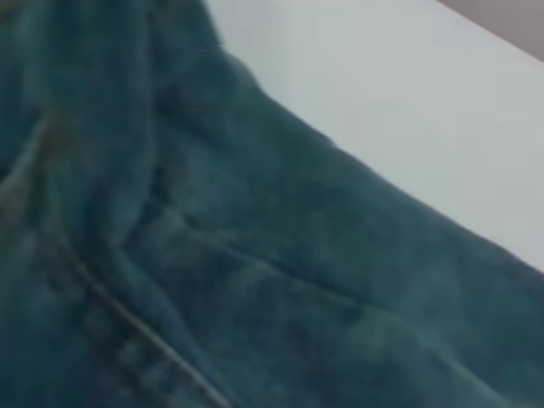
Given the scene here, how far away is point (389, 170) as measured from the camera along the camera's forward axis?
317 mm

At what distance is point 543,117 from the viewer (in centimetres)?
35.0

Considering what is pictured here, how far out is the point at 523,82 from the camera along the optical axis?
0.362 metres

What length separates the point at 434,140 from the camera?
1.087ft

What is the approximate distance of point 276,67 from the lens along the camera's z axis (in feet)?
1.126

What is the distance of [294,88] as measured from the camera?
337mm

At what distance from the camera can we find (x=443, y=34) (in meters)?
0.375

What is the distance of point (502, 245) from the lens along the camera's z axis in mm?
303
